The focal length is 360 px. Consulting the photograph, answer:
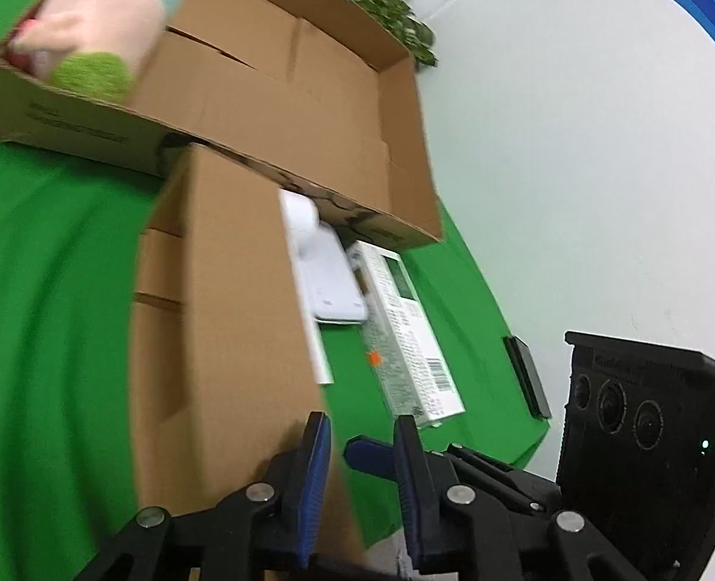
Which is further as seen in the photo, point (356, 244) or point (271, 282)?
point (356, 244)

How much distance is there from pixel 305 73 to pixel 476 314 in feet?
1.51

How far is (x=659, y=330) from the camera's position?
0.51m

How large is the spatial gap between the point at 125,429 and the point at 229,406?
76mm

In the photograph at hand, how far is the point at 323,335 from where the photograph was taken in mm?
289

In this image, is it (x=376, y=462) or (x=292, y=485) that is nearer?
(x=292, y=485)

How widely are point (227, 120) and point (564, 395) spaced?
0.72 meters

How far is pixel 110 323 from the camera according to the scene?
0.16m

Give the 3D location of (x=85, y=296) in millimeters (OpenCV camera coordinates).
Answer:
(-150, -1, 159)

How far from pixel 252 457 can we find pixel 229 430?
12mm

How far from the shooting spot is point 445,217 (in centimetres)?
81.2

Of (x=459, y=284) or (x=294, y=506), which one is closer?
(x=294, y=506)

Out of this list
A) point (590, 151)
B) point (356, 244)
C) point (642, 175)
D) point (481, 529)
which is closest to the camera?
point (481, 529)

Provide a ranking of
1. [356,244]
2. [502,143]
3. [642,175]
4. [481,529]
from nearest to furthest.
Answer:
[481,529] → [356,244] → [642,175] → [502,143]

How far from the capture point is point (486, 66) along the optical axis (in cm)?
87.9

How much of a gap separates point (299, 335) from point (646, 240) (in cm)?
72.8

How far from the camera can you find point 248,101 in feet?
1.05

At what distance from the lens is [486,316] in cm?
63.5

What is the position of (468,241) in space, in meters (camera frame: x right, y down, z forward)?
(0.267, -0.122, 0.841)

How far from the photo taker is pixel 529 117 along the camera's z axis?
0.77m

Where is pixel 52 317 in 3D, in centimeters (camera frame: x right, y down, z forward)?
(-15.9, 0.9, 13.9)

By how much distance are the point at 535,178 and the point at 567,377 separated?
17.75 inches

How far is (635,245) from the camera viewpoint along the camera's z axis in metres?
0.57
